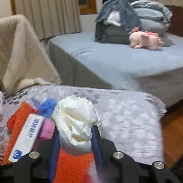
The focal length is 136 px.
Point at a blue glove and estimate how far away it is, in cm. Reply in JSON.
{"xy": [46, 106], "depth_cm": 31.5}
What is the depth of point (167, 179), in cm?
5.0
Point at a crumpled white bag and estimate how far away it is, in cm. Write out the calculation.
Location: (76, 120)
Edge pixels: (58, 132), (99, 117)
Size in the image = √((99 - 58)² + (132 - 117)²) = 44 px
Actual size ≈ 3.9 cm
Depth = focal length · actual size / size in the image = 136 · 3.9 / 44 = 12.1 cm
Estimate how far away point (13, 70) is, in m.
0.452
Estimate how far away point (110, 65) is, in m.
0.715
